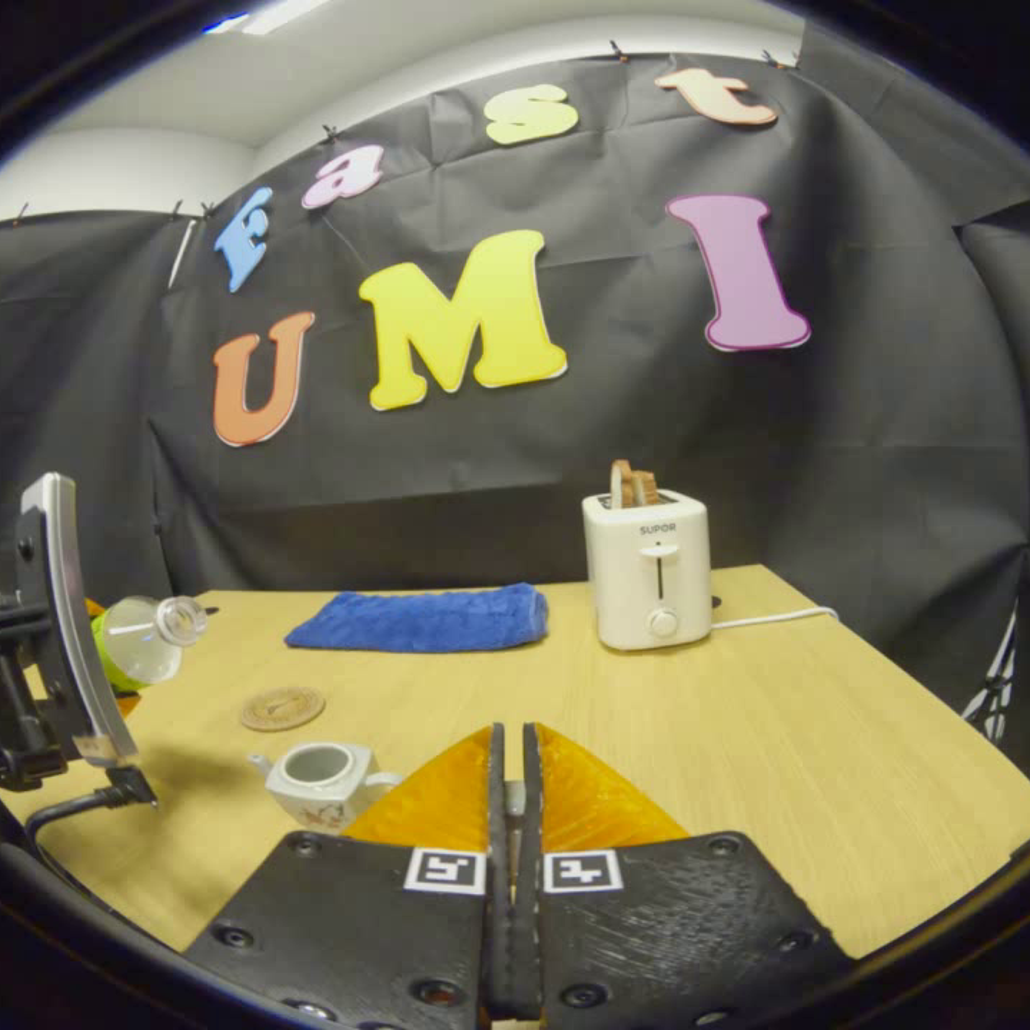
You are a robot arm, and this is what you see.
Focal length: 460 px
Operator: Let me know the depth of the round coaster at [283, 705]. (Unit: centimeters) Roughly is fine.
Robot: 38 cm
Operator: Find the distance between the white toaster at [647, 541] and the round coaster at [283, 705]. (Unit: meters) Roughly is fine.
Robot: 0.41 m
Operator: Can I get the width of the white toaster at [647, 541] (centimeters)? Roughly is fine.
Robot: 13 cm
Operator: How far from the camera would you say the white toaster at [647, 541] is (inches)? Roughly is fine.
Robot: 17 in
